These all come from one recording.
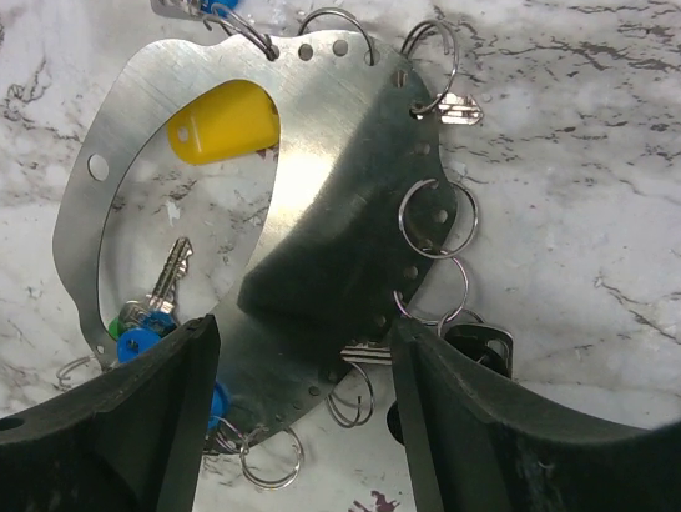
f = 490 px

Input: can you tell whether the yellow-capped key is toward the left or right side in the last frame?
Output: Left
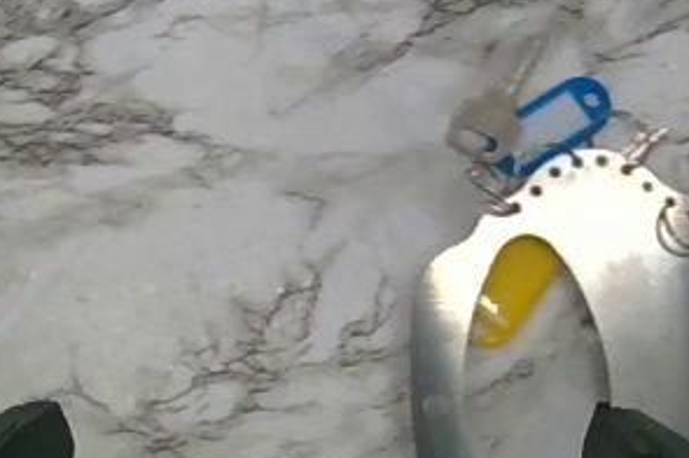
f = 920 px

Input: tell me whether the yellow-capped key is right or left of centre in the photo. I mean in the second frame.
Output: Right
